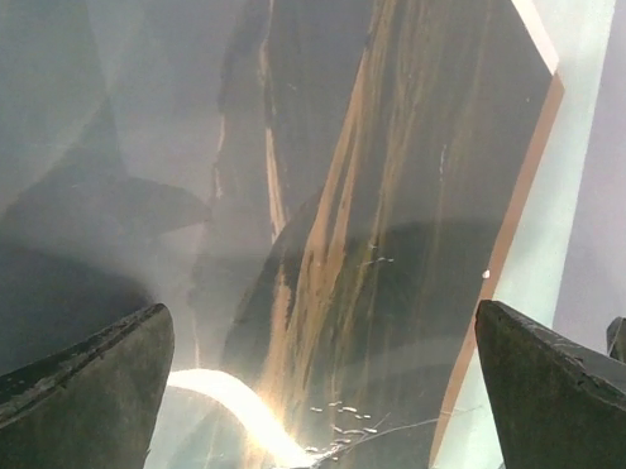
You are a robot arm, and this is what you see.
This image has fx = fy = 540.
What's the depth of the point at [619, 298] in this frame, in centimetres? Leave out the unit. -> 52.8
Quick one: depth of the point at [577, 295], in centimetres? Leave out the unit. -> 55.6
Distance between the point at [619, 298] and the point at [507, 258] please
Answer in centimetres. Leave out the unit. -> 24.1
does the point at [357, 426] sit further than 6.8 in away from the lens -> yep
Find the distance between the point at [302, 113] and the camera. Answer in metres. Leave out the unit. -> 0.175
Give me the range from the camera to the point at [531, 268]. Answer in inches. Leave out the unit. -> 16.5
